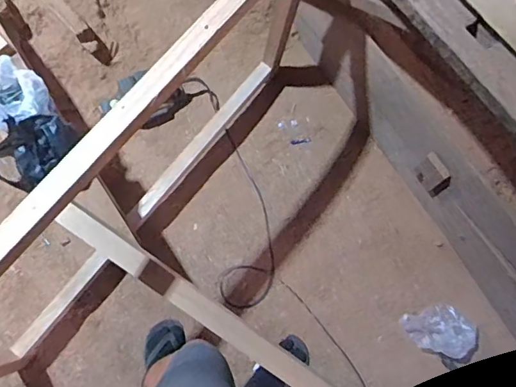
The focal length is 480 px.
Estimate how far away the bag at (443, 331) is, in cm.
134.3
